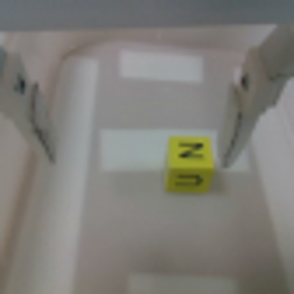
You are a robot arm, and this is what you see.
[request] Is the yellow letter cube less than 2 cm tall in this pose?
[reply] no
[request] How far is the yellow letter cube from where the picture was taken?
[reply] 28.7 cm
